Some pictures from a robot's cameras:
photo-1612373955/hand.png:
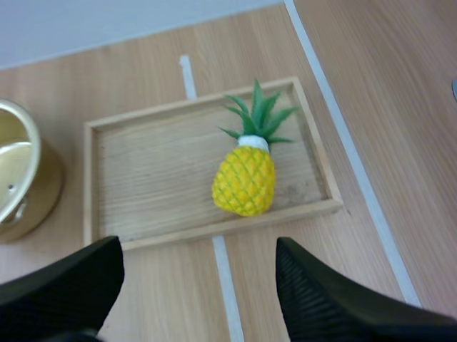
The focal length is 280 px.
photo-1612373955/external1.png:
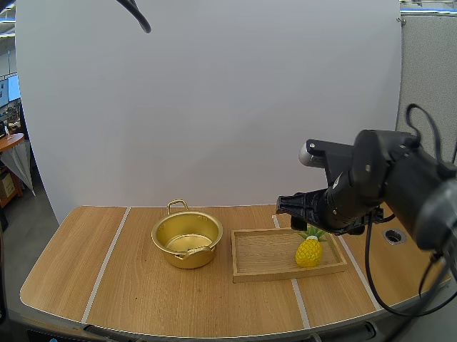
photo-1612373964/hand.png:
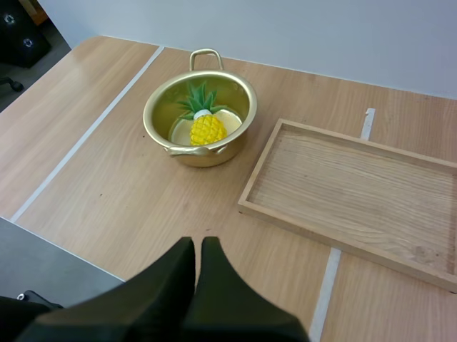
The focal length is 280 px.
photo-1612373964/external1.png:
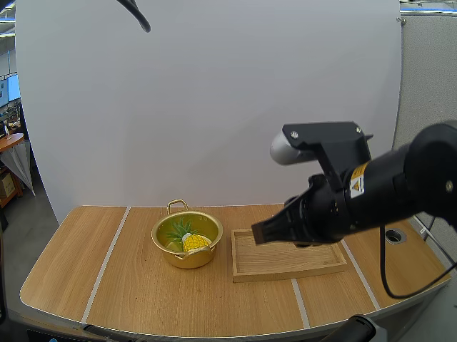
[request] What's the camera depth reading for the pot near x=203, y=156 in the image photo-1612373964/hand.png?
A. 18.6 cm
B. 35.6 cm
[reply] B.
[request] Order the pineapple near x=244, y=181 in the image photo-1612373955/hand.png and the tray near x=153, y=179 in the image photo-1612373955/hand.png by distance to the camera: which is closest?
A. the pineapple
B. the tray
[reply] A.
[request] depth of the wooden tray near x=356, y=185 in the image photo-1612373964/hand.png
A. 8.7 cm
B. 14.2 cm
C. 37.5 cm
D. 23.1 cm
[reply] C.
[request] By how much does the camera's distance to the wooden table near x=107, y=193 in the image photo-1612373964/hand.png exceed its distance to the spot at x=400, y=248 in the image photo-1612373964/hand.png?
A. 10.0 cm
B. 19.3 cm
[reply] A.
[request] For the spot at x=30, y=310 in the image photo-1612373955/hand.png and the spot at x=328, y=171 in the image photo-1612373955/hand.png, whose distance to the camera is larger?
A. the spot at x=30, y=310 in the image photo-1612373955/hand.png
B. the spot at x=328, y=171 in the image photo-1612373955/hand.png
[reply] B.
